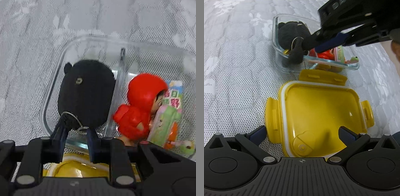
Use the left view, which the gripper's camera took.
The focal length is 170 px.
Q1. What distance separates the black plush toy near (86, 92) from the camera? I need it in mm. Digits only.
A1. 184

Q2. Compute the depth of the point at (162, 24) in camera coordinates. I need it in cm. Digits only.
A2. 26.6

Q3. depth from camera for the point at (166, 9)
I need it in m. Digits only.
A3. 0.276

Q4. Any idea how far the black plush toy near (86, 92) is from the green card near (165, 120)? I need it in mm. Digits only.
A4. 92

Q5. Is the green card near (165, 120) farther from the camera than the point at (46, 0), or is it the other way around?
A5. point at (46, 0)

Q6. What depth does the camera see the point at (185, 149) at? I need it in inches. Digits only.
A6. 6.0

